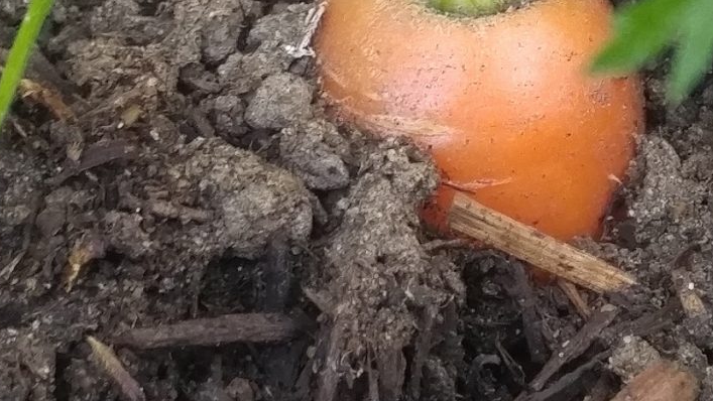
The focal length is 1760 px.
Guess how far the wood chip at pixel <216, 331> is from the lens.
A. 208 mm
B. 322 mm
A.
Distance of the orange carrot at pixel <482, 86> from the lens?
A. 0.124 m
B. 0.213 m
B.
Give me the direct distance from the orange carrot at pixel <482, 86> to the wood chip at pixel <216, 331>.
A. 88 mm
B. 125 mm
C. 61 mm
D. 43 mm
D.
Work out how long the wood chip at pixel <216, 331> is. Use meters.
0.022 m.
